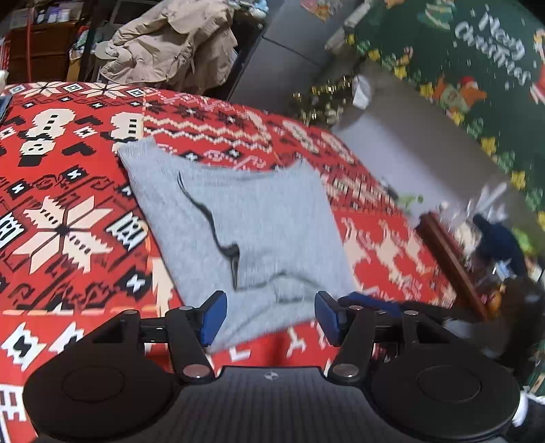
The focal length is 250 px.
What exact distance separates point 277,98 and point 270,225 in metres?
1.588

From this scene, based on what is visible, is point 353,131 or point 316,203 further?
point 353,131

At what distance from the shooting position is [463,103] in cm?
70.6

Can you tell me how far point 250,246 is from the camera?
0.209 m

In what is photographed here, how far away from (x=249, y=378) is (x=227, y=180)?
24.5 centimetres

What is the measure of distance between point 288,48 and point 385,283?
4.997 feet

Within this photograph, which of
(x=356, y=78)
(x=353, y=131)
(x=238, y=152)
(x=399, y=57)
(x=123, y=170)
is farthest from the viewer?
(x=353, y=131)

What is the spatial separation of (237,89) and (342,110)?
665 millimetres

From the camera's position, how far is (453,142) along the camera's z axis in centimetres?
88.7

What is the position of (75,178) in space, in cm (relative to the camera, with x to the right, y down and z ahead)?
(-20.3, -6.1, 19.8)

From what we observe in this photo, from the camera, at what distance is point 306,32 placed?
1.161 m

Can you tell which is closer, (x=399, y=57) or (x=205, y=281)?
(x=205, y=281)

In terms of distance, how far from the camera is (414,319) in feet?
0.276

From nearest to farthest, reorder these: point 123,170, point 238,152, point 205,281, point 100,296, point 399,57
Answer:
point 100,296 → point 205,281 → point 123,170 → point 238,152 → point 399,57

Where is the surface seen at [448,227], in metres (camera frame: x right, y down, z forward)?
(0.598, -0.036, 0.709)

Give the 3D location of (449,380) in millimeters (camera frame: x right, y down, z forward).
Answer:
(46, 37, 45)

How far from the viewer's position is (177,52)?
66.9cm

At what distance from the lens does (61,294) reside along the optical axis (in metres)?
0.135

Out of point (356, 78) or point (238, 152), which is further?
point (356, 78)

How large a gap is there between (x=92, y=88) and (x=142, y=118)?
5.91 inches

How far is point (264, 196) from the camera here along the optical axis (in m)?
0.294

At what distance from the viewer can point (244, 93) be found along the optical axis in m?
1.434

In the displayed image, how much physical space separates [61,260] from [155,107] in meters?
0.319
